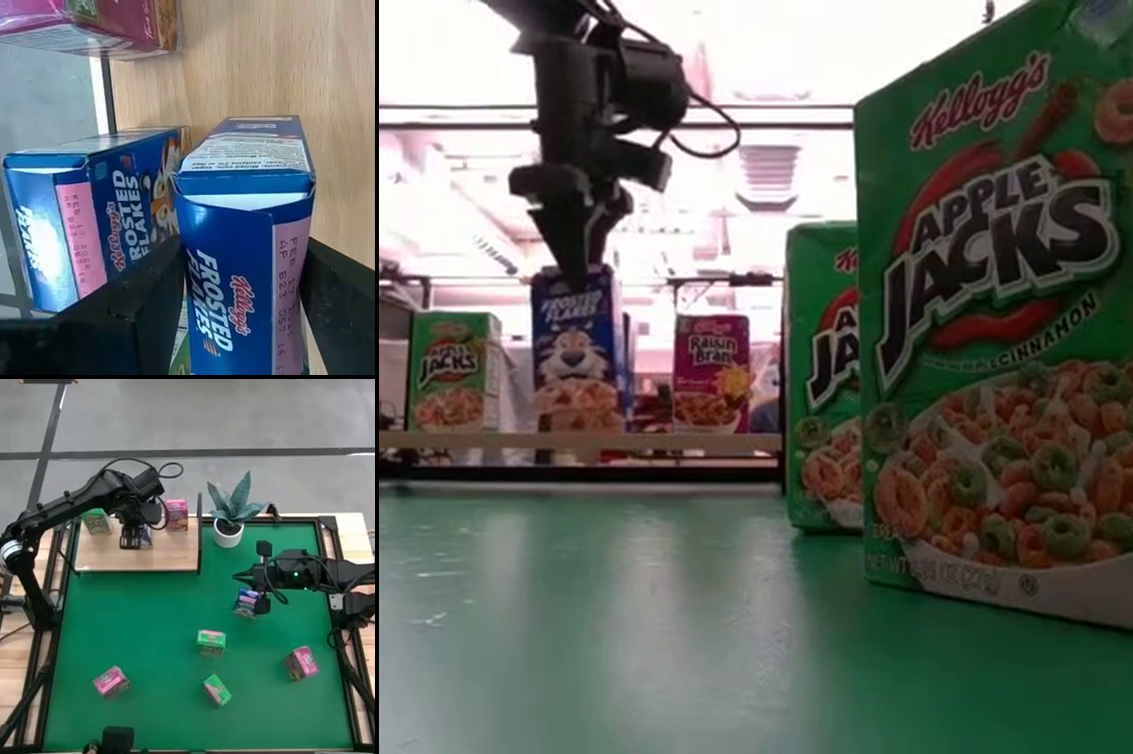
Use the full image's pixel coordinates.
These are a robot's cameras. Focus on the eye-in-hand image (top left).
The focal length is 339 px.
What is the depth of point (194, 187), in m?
0.088
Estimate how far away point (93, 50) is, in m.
0.164
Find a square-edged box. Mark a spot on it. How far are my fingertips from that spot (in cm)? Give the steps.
Where the fingertips would meet: at (241, 249), depth ~ 11.0 cm
Square-edged box: at (245, 225), depth ~ 8.3 cm
Ahead = object depth - fingertip depth = 8.3 - 11.0 = -2.7 cm
Right of the fingertips ~ -0.1 cm
Down from the fingertips ~ -1.0 cm
Straight-line distance = sqrt(ahead**2 + right**2 + down**2) = sqrt((-2.7)**2 + (-0.1)**2 + (-1.0)**2) = 2.9 cm
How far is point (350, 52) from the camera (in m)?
0.197
